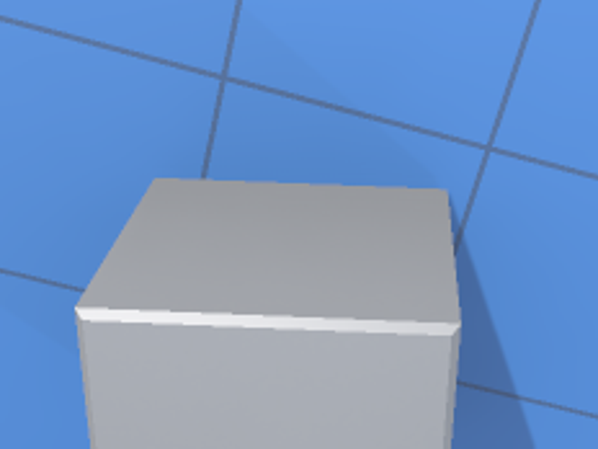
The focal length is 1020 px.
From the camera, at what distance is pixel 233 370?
0.112 metres

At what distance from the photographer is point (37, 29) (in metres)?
0.142

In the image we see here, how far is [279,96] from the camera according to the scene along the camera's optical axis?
0.143m

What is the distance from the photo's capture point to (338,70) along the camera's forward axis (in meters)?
0.140

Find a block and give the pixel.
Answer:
(274,396)

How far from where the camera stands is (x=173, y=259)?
0.123m

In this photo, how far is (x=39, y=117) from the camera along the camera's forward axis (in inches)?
5.79

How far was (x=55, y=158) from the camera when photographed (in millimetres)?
149

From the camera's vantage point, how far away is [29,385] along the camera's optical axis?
0.542 feet

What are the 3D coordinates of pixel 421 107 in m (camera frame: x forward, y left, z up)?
(0.141, -0.017, 0.016)
